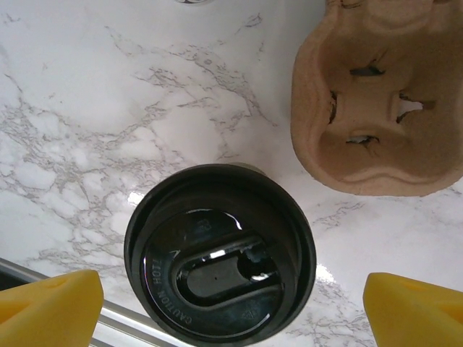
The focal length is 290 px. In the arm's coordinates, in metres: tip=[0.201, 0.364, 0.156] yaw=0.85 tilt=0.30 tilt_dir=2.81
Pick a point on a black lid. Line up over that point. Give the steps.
Black lid: pixel (218, 247)
Going straight down, the gripper lands at: (239, 259)
Gap right in the image ≈ -0.008 m
Gap up in the image ≈ 0.005 m
Image right, in the arm's axes = (cos(yaw), sin(yaw)) = (cos(0.85), sin(0.85)) = (0.660, 0.751)
Image up, in the arm's axes = (-sin(yaw), cos(yaw)) = (-0.751, 0.660)
Move = gap right × image right + gap up × image up = -0.008 × (0.660, 0.751) + 0.005 × (-0.751, 0.660) = (-0.009, -0.003) m
New position = tip + move = (0.201, 0.364) + (-0.009, -0.003) = (0.192, 0.361) m
Distance to move = √((-0.009)² + (-0.003)²) = 0.009 m
Lined up already (within 0.02 m)? 0.009 < 0.02, so yes
